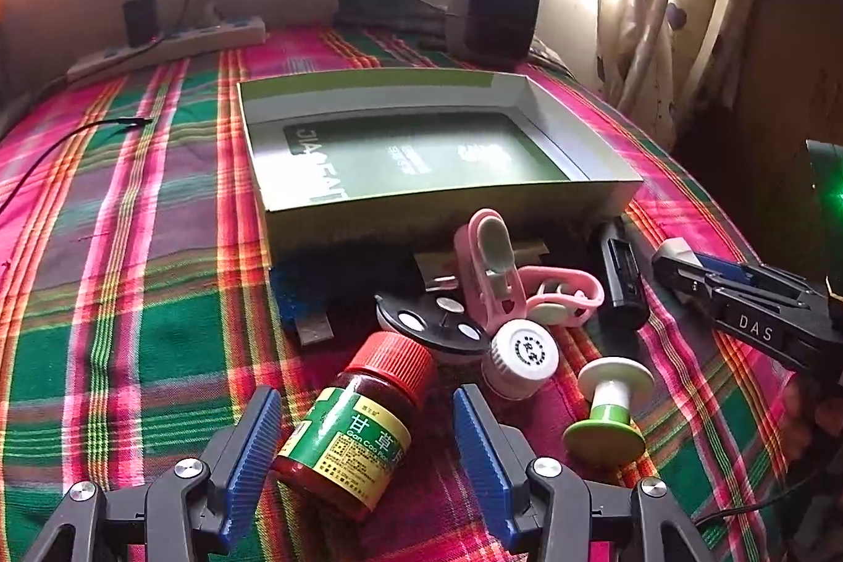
Q1. the small red-capped brown bottle how wide
A1. 0.030m

Q2. For this image, determine the depth of the small red-capped brown bottle.
A2. 0.092m

Q3. From this vantage point, how far off is the white power strip?
A3. 0.337m

